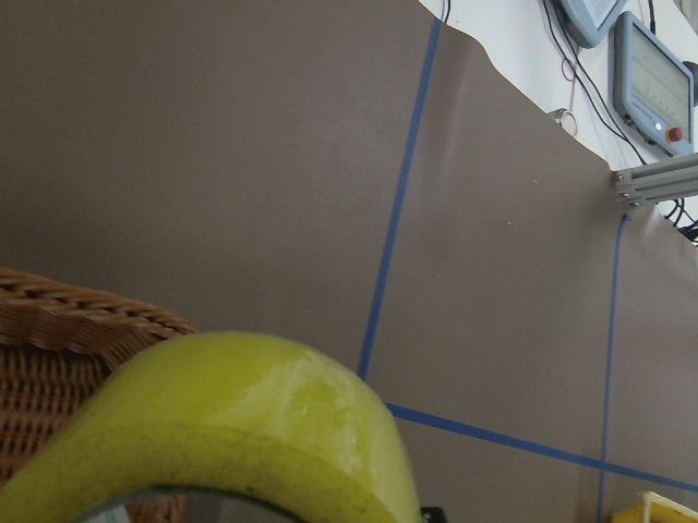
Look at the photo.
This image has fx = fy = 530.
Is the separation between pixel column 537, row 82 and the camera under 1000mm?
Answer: Yes
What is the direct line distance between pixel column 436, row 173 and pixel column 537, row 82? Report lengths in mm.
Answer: 364mm
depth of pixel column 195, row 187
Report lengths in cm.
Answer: 38.2cm
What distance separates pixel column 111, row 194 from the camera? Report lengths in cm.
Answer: 34.4cm
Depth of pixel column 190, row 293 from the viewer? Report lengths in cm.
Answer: 37.2cm
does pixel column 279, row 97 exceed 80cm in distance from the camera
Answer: No
